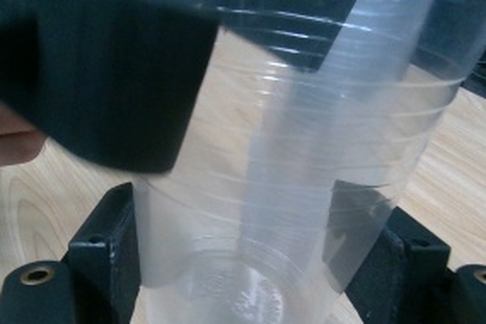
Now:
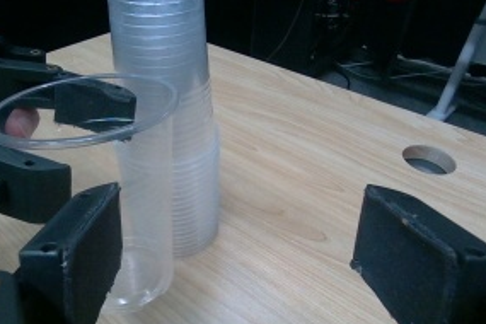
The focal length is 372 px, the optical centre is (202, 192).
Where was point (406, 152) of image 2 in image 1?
out of view
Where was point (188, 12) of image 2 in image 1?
[413, 13]
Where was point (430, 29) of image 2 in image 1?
out of view
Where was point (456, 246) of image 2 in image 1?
on the gripper
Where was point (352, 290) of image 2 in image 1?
out of view
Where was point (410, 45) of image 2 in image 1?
out of view
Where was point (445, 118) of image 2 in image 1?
out of view
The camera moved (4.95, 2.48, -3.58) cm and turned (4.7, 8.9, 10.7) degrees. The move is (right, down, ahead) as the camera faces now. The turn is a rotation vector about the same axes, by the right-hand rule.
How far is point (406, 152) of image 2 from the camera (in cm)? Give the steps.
Same point in image 1: out of view, so can't triangulate
Depth ≈ 39.3 cm
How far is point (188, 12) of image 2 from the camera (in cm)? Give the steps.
Same point in image 1: (413, 13)
Lens distortion: small
Without the rotation = (413, 13) rotated by (-4.7, -8.9, -10.7) degrees = (307, 32)
Shift in x = 307 − 188 = 119 px
Pixels from centre = 307 − 202 = 105 px
Depth = (focal length × move right − pixels from centre × move ahead) ÷ shift = (372 × 4.95 − 105 × (-3.58)) ÷ 119 = (1841.4 − (-375.9)) ÷ 119 = 2217.3 ÷ 119 = 18.6 cm
